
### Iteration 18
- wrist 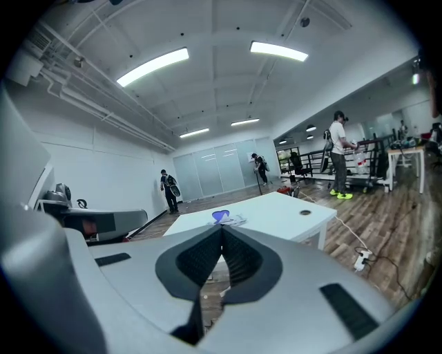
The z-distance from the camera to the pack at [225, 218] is fifty-four centimetres.

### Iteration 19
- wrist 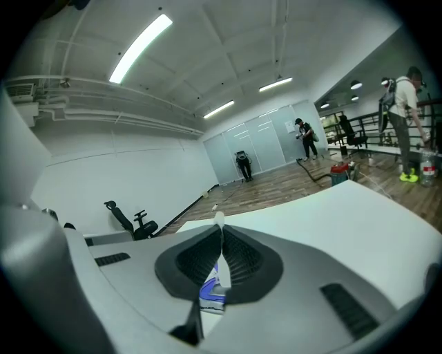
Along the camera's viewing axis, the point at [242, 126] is four hundred twenty-four centimetres out.
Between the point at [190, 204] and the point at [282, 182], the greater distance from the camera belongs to the point at [190, 204].
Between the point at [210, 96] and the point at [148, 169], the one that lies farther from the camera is the point at [210, 96].
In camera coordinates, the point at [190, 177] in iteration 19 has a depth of three hundred seventy-two centimetres.
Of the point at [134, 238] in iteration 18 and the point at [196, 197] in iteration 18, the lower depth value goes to the point at [134, 238] in iteration 18.
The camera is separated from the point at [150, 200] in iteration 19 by two hundred twenty centimetres.
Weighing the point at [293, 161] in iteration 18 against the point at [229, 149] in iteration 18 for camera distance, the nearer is the point at [293, 161] in iteration 18.
